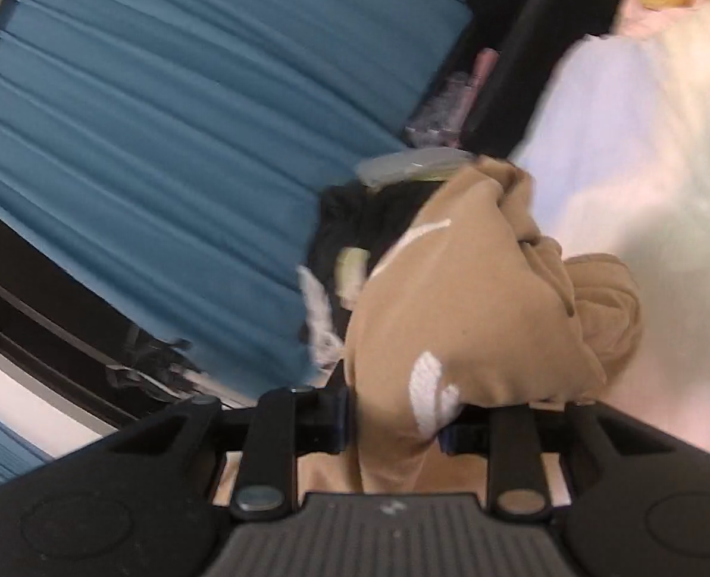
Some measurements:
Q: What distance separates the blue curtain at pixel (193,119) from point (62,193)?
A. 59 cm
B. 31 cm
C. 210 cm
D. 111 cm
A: A
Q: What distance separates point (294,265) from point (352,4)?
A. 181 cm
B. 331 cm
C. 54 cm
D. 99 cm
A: D
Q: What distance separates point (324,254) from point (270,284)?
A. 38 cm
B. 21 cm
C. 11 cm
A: A
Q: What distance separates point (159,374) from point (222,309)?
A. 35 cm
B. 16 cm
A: A
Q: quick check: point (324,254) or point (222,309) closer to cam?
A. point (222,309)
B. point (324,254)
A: B
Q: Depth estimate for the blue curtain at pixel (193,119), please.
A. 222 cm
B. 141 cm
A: B
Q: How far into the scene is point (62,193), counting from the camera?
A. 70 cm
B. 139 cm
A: B
